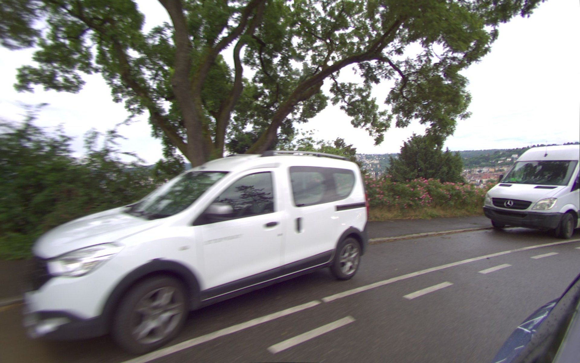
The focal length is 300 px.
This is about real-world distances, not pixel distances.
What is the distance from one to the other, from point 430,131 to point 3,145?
14002 mm

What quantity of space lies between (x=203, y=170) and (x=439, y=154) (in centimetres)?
2146

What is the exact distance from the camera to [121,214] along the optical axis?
10.2 feet

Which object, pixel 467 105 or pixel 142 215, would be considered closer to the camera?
pixel 142 215

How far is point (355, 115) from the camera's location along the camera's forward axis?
16.6 metres

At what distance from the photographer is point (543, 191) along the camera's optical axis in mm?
8050

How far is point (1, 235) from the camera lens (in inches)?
213

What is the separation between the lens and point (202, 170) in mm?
3708

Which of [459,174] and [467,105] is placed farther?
[459,174]

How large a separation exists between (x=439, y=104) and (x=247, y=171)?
10148mm

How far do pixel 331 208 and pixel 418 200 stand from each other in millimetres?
7835

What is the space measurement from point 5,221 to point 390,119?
15.0 metres

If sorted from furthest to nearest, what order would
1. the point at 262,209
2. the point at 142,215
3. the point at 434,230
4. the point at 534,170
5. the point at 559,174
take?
the point at 534,170 → the point at 559,174 → the point at 434,230 → the point at 262,209 → the point at 142,215

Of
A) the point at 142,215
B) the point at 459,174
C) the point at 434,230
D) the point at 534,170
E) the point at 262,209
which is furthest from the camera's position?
the point at 459,174

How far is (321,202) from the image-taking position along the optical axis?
4.03 metres

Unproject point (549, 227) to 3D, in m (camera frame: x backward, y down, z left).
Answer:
(-8.00, 1.26, -7.02)

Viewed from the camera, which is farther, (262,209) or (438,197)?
(438,197)

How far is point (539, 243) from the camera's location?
23.2ft

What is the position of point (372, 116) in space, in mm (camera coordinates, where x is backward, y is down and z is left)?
(-16435, -3266, -4722)

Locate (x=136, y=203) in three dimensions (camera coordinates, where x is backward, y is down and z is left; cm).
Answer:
(-392, 31, 196)

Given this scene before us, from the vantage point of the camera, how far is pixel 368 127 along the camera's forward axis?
16.6 m

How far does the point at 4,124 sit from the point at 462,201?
14442mm

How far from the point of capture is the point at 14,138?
5209 millimetres
